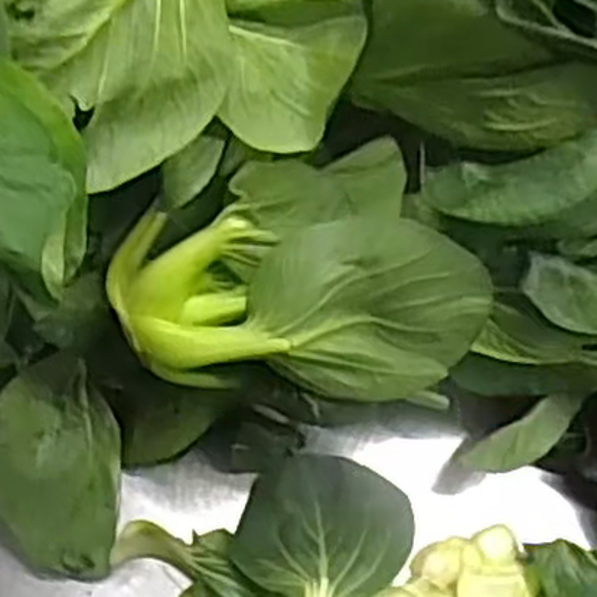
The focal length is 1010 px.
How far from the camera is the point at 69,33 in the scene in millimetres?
320

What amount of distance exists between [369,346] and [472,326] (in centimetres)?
4.0

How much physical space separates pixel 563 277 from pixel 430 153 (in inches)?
2.74

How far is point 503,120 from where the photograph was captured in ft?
1.191

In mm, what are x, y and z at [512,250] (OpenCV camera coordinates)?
(79, -18, 383)

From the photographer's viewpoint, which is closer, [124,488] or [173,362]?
[173,362]

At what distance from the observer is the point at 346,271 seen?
0.360 metres

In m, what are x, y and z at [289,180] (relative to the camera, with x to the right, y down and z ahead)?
(-0.004, -0.044, 0.382)

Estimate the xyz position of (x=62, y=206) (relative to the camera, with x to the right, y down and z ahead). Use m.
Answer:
(-0.072, -0.028, 0.306)

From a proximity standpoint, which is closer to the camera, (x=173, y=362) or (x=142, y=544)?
(x=173, y=362)

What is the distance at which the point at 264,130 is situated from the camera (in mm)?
362

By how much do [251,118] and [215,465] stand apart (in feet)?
0.604

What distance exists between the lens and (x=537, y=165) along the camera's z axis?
364mm

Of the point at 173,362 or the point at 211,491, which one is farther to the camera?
the point at 211,491

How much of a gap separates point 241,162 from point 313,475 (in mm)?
172

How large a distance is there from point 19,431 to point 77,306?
2.71 inches

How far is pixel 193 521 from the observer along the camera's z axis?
0.461 m

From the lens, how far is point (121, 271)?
380 millimetres

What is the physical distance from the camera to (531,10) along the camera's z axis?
331mm

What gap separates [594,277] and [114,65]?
19.3 cm

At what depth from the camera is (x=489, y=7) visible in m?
0.332
